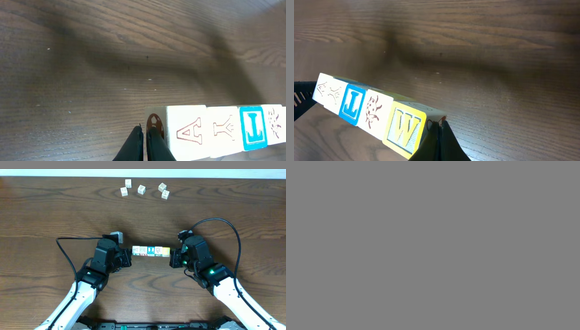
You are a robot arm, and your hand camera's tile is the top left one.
Q: Who's farther from the camera here, the spot at (282, 55) or the block @ (188, 134)?
A: the spot at (282, 55)
Q: Please compare the spot at (179, 82) and the spot at (192, 35) and say which is nearer to the camera.
A: the spot at (179, 82)
Q: Tell me the distance between the block @ (188, 134) and the spot at (157, 86). (in cm)
A: roughly 16.4 cm
Q: If you measured straight from the spot at (173, 39) to the spot at (127, 30) with a ruler, what would you get in cm?
A: roughly 9.4 cm
Q: Distance of the spot at (173, 39) from the lens in cm?
A: roughly 29.7 cm
Q: Which one's nearer, the spot at (264, 43) or the spot at (127, 30)?
A: the spot at (127, 30)
Q: If you stretched a string from the spot at (192, 35) straight to the spot at (282, 55), how long would it be in cm?
A: roughly 46.6 cm
